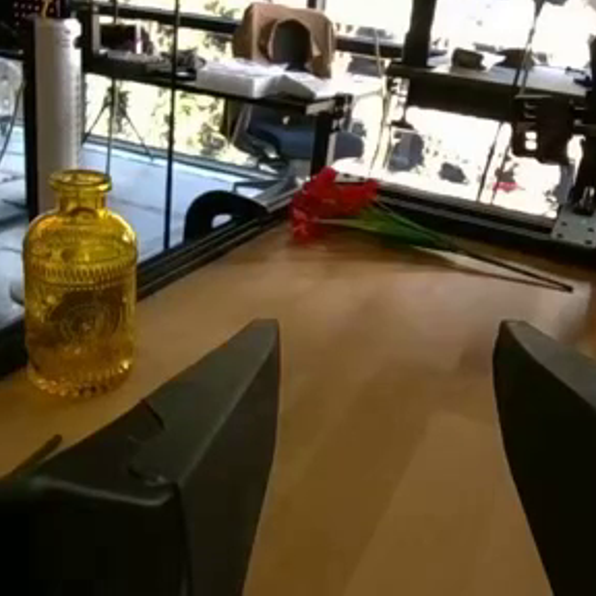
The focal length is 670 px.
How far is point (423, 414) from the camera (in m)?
0.428
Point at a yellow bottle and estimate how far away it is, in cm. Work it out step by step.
Position in the image: (79, 286)
Edges: (79, 170), (79, 396)
Size in the image = 396 - 170 = 226 px
Actual size ≈ 13.1 cm
Depth = focal length · actual size / size in the image = 670 · 13.1 / 226 = 38.8 cm
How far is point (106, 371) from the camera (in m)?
0.394
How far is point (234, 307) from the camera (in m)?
0.532
